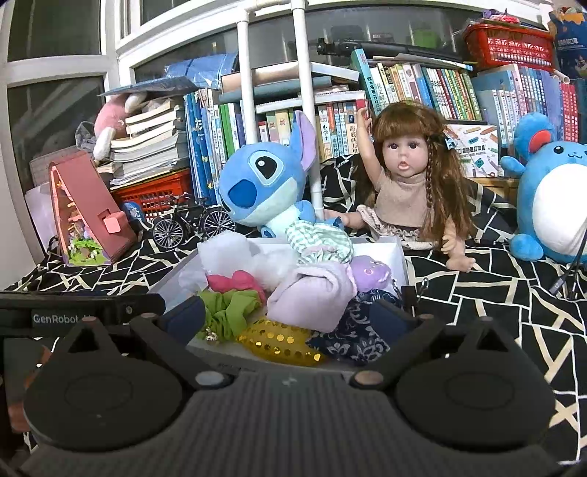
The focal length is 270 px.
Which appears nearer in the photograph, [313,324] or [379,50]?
[313,324]

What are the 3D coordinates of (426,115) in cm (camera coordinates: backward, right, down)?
(-30.9, 18.4, -15.9)

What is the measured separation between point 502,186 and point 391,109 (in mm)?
274

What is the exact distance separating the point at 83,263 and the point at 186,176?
12.52 inches

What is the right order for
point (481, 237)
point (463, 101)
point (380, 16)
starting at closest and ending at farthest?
point (481, 237) → point (463, 101) → point (380, 16)

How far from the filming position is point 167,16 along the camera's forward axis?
55.1cm

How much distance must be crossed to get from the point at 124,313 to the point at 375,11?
2.672 ft

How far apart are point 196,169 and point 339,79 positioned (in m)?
0.33

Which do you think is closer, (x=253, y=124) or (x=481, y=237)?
(x=481, y=237)

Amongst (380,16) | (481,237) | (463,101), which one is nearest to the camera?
(481,237)

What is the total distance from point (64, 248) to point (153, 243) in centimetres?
24.0

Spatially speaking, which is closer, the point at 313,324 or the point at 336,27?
the point at 313,324

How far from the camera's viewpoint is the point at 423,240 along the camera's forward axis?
1.193 feet

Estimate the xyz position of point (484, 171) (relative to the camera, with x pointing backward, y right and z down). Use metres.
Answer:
(-0.399, 0.356, -0.113)

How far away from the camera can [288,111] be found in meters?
0.47

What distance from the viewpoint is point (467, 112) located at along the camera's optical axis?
414mm

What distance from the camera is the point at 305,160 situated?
40.9 cm

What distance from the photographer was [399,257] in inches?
12.93

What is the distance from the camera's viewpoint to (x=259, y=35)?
626 mm

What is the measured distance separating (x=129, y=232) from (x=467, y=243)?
670 mm

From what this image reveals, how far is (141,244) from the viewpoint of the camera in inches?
21.62

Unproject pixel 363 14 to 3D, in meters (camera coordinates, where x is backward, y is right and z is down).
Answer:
(-0.542, 0.197, -0.591)

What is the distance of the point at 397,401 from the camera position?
4.6cm
